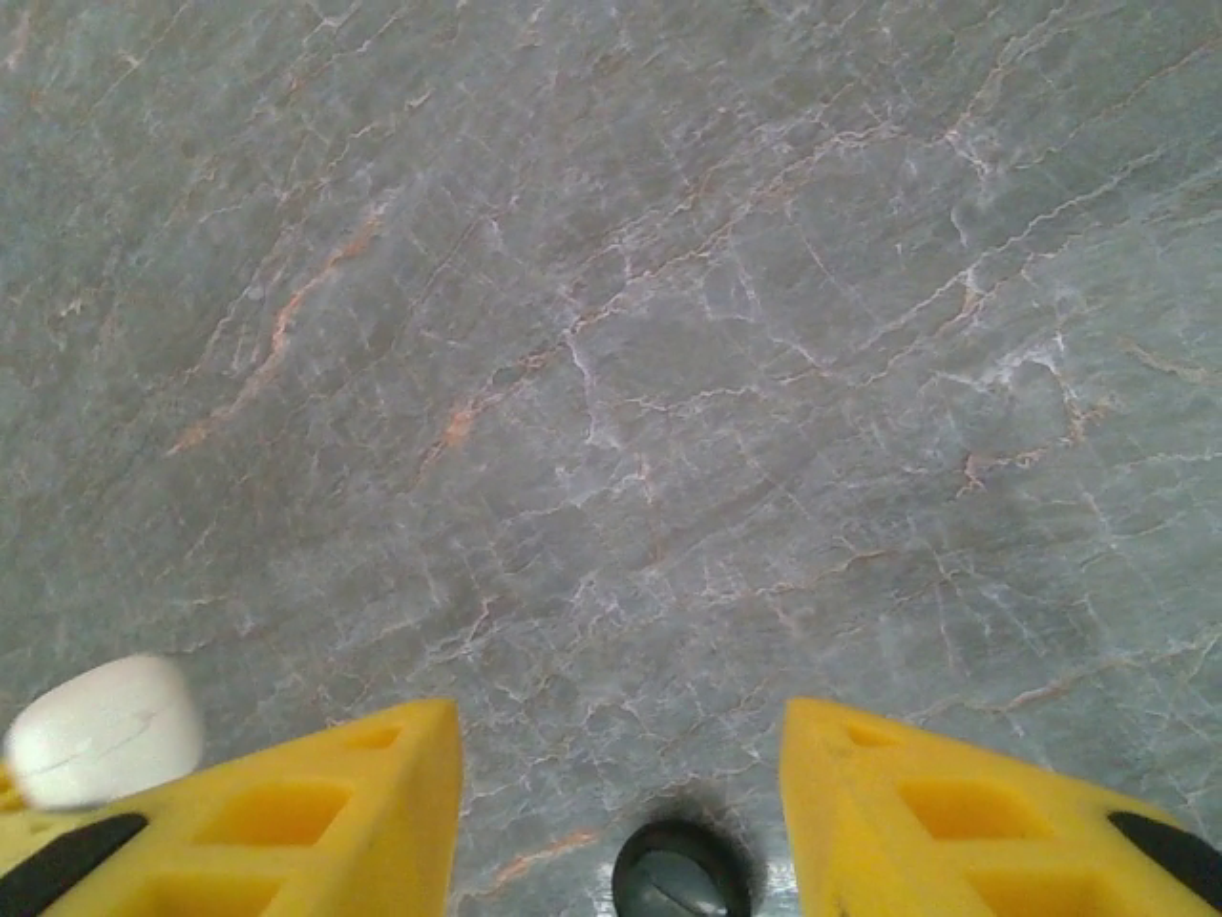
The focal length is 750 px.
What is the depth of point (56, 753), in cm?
20.7
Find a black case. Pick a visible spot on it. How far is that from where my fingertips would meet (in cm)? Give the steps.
Where the fingertips would meet: pixel (621, 733), depth ≈ 9.3 cm
Black case: pixel (682, 877), depth ≈ 24.8 cm
Ahead = object depth - fingertip depth = 24.8 - 9.3 = 15.5 cm
Right of the fingertips ≈ 2.1 cm
Down from the fingertips ≈ 10.7 cm
Total distance = √(ahead² + right² + down²) = √(15.5² + 2.1² + 10.7²) = 19.0 cm
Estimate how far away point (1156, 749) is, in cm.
20.8
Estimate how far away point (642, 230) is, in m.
0.274
